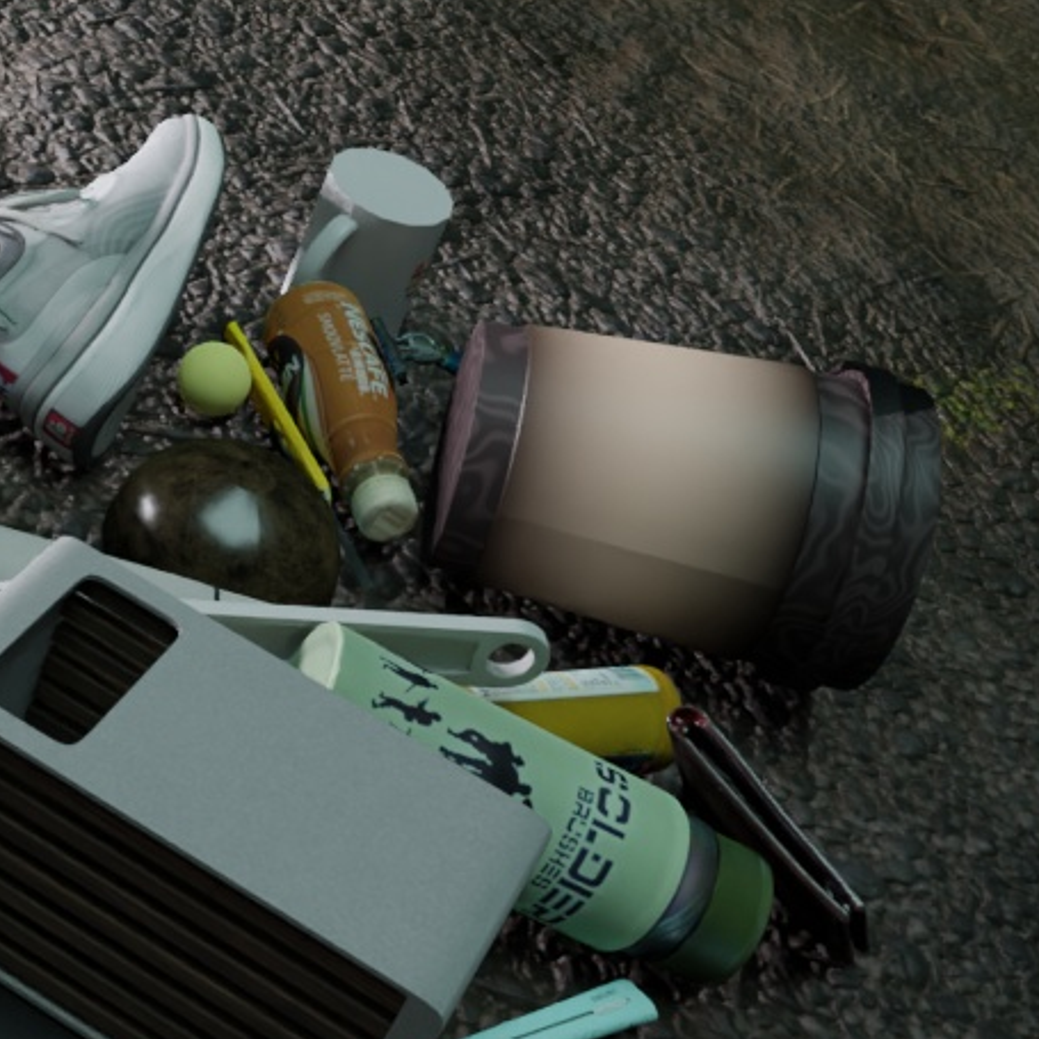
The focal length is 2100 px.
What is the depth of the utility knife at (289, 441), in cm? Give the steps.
Edges: (230, 321), (369, 592)
Real size parallel to the image plane: about 16.2 cm
Size in the image = sqrt((369 - 230)^2 + (592 - 321)^2) = 305 px
Depth = focal length * real size / size in the image = 2100 * 16.2 / 305 = 111.5 cm
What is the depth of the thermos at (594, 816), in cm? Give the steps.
Edges: (293, 661), (774, 907)
Real size parallel to the image plane: about 23.3 cm
Size in the image = sqrt((774 - 293)^2 + (907 - 661)^2) = 540 px
Depth = focal length * real size / size in the image = 2100 * 23.3 / 540 = 90.6 cm
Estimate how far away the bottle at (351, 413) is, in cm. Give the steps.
Edges: (297, 283), (402, 539)
Real size parallel to the image plane: about 14.8 cm
Size in the image = sqrt((402 - 297)^2 + (539 - 283)^2) = 277 px
Depth = focal length * real size / size in the image = 2100 * 14.8 / 277 = 112.2 cm
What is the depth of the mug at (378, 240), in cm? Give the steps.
Edges: (427, 169), (368, 315)
Real size parallel to the image plane: about 9.1 cm
Size in the image = sqrt((427 - 368)^2 + (315 - 169)^2) = 157 px
Depth = focal length * real size / size in the image = 2100 * 9.1 / 157 = 121.7 cm
